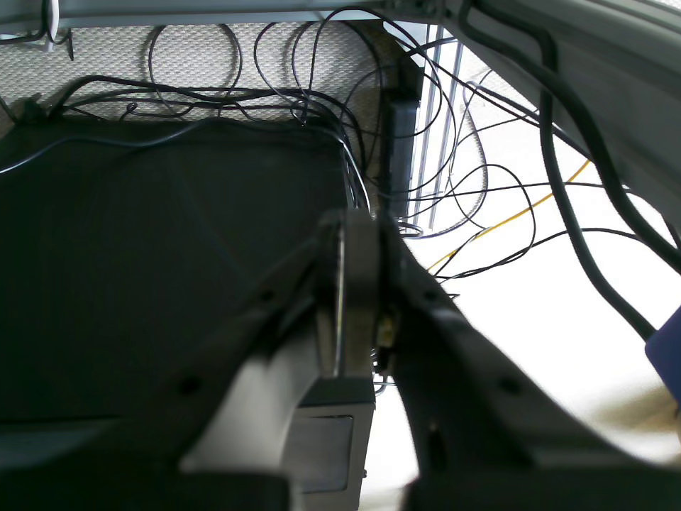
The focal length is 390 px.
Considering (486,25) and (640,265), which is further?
(640,265)

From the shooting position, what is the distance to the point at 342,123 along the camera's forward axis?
60.2 cm

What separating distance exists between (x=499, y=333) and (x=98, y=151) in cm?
81.7

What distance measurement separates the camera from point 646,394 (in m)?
1.008

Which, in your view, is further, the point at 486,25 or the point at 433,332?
the point at 486,25

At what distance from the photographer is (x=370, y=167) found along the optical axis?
64.0 centimetres

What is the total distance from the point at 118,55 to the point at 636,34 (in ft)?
1.942

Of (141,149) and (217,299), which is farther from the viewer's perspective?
(141,149)

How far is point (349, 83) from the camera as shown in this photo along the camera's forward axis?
22.31 inches

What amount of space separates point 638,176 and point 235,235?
0.320m

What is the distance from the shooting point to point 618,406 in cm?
103.6

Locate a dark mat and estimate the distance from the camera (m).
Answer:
[105, 248], 0.362 m

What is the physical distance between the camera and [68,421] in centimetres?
24.3

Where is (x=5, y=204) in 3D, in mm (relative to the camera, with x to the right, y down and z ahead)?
(-349, -54, 410)

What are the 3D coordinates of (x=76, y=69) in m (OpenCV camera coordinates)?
(-0.363, -0.257, 0.542)

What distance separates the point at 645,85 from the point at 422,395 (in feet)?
0.593

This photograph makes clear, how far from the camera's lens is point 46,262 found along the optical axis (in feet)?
1.139

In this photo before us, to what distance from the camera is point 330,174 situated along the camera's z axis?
18.98 inches
